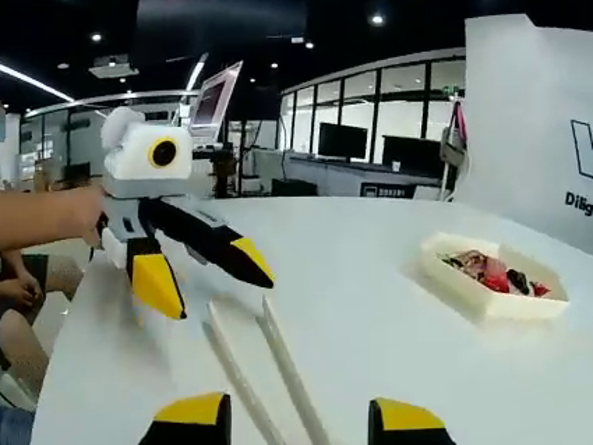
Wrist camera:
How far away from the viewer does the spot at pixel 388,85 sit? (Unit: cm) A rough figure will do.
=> Roughly 382 centimeters
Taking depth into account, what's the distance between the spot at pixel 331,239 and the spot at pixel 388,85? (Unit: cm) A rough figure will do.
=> Roughly 416 centimeters
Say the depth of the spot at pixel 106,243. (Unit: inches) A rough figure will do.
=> Roughly 8 inches
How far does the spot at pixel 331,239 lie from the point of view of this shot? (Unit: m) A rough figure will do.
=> Roughly 0.43 meters
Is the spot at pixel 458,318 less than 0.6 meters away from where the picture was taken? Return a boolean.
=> True
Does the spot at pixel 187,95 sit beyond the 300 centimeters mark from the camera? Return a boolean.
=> True
